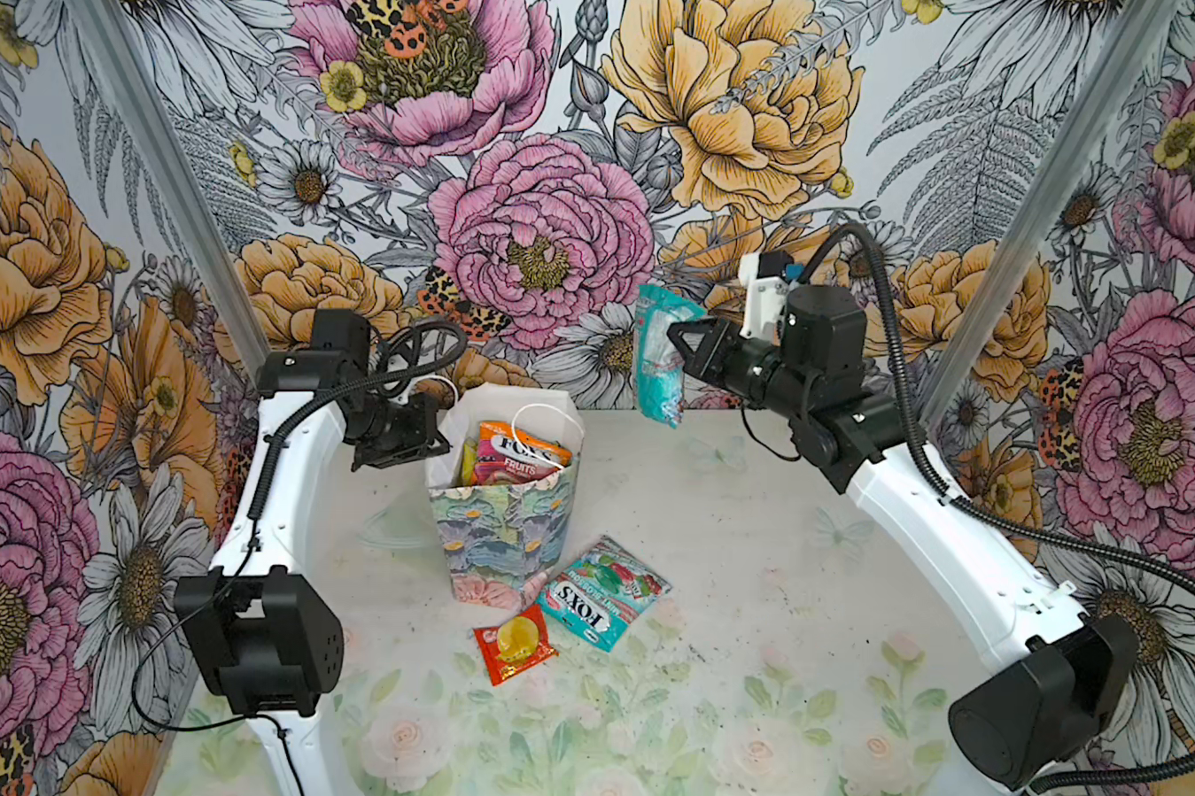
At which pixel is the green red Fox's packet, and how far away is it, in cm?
(601, 596), 96.8 cm
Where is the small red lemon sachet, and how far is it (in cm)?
(509, 648), 93.9 cm
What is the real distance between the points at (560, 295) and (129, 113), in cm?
60.4
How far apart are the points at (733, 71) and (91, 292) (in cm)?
81.4
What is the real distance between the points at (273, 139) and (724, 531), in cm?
85.9
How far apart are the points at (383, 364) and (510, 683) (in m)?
0.455
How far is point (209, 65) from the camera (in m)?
0.829
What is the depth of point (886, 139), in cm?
90.2
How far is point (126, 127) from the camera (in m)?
0.837
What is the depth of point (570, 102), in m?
0.868
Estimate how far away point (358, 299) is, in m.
1.090
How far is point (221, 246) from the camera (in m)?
1.001
